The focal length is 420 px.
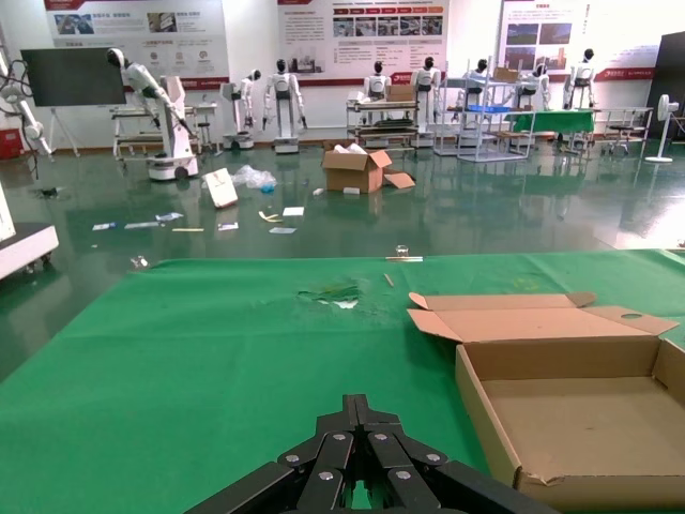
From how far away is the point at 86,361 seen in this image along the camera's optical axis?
51.6cm

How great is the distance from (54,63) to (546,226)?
5694mm

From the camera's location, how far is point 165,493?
0.343 m

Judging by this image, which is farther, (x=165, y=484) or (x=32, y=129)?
(x=32, y=129)

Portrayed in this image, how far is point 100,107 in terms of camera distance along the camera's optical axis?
18.452 ft

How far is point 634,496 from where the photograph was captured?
0.942 ft

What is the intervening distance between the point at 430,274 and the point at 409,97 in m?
4.856

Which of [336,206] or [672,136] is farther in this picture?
[672,136]

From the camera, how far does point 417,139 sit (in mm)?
5573

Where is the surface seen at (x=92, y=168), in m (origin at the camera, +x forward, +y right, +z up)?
(5.147, -3.054, 1.066)

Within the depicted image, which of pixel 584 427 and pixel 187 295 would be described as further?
pixel 187 295

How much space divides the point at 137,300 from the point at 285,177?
416.4 cm

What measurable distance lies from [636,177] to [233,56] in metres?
4.885

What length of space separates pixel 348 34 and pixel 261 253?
382.3cm

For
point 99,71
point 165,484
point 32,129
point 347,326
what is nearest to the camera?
point 165,484

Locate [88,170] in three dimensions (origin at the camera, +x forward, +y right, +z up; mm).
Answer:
(5097, -3077, 1030)

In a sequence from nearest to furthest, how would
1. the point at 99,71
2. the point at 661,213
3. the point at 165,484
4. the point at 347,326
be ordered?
the point at 165,484 < the point at 347,326 < the point at 661,213 < the point at 99,71

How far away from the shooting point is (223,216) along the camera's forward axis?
11.589 feet

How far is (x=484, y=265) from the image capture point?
0.798 m

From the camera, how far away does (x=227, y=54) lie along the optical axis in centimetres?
528.4

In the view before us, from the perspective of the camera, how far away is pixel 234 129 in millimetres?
5672

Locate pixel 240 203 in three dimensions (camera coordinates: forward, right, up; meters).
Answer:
(3.837, -0.906, 0.465)

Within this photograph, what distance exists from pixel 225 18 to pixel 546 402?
584.9 centimetres
